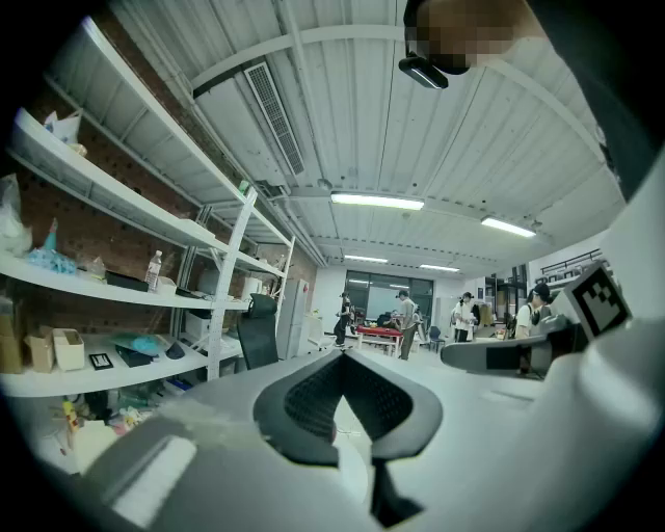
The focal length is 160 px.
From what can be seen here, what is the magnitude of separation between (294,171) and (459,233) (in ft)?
10.43

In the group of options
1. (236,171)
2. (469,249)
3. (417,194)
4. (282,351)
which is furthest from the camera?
(469,249)

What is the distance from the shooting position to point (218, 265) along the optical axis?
1016 mm

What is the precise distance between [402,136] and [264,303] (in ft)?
6.62

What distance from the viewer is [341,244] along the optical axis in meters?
3.94

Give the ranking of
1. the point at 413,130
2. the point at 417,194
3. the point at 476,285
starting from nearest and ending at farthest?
the point at 413,130 < the point at 417,194 < the point at 476,285

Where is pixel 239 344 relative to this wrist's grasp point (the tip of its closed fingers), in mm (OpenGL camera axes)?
(-928, -666, -1162)

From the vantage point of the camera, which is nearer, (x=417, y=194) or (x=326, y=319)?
(x=417, y=194)

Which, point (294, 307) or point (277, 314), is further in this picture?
point (294, 307)

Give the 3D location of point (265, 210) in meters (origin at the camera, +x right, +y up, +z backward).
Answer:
(-1.139, 0.947, -2.318)

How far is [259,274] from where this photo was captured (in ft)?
7.27

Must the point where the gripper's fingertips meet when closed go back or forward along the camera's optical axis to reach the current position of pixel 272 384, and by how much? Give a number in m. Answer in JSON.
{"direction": "back", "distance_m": 0.047}

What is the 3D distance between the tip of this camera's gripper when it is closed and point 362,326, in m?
2.81

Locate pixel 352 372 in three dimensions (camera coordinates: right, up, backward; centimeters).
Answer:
(1.1, -7.0, -9.5)

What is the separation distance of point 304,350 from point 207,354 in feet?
6.67

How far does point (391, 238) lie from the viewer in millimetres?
3510

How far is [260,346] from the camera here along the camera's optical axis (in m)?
0.99

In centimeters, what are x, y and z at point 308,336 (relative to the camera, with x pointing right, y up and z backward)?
(-53.2, -127.4, -281.3)

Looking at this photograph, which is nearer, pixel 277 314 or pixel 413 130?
pixel 413 130

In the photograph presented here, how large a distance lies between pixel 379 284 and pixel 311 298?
7.205 feet

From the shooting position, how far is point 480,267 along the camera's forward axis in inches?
144.52

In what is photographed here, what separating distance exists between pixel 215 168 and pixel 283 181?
112.7 cm

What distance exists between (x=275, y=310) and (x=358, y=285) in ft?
12.30

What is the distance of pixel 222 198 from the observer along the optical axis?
1.09 m

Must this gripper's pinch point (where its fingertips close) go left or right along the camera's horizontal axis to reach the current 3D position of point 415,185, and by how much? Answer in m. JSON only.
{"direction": "right", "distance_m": 1.066}

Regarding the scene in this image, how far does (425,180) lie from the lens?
173.4 cm

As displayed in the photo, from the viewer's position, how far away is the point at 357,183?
204.5 cm
